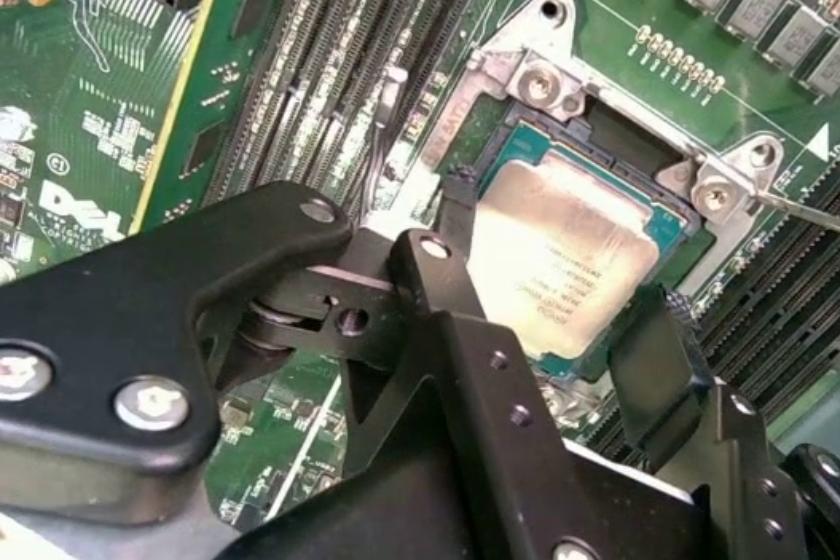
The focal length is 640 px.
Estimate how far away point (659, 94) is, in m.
0.135
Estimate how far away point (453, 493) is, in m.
0.071
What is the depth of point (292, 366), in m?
0.177
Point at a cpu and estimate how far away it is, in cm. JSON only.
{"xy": [566, 275], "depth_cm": 15.0}
